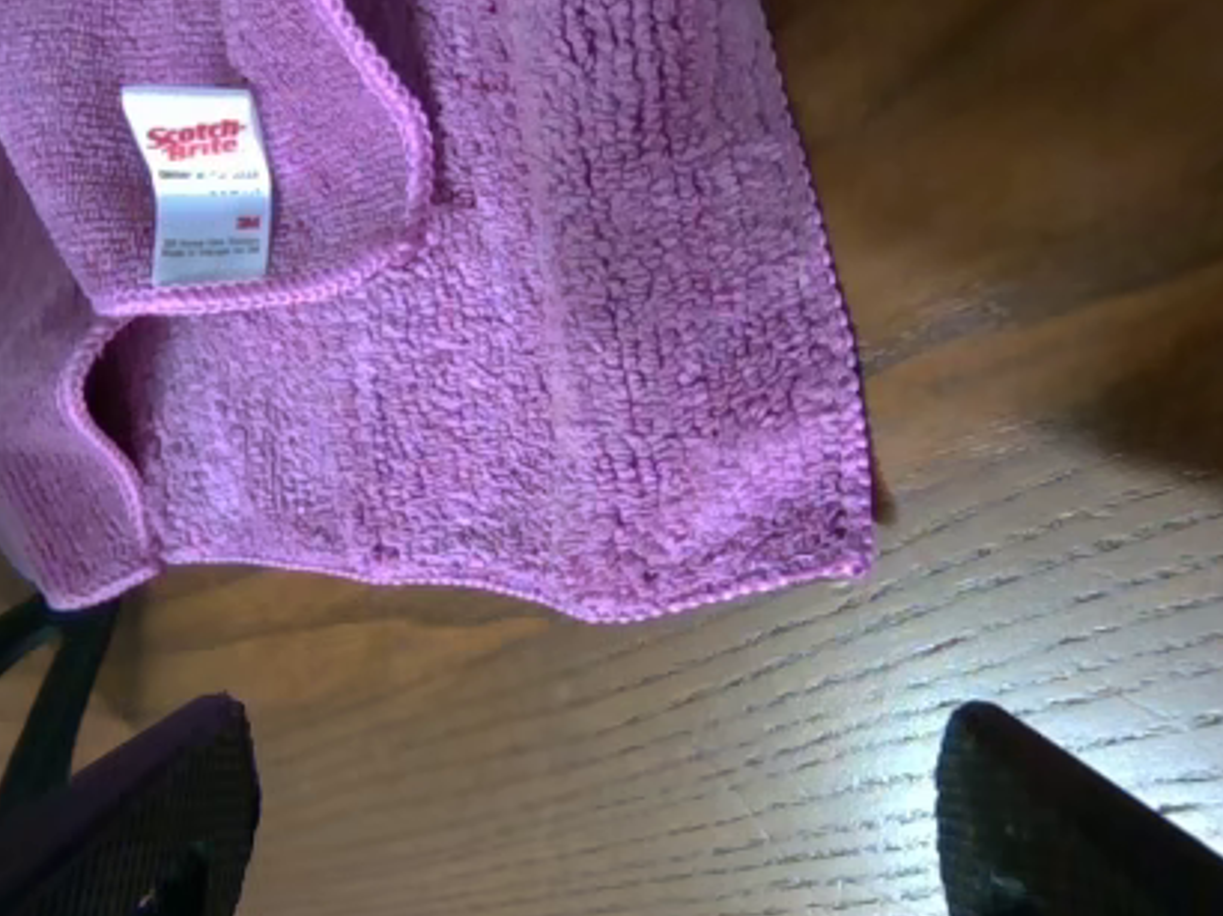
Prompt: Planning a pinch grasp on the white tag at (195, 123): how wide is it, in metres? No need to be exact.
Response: ~0.02 metres

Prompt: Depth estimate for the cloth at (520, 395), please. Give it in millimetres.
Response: ~163 millimetres

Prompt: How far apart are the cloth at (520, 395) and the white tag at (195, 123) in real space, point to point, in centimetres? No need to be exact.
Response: ~7 centimetres

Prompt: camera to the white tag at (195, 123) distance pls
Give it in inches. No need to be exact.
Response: ~6 inches

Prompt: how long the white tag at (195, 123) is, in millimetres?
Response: ~33 millimetres

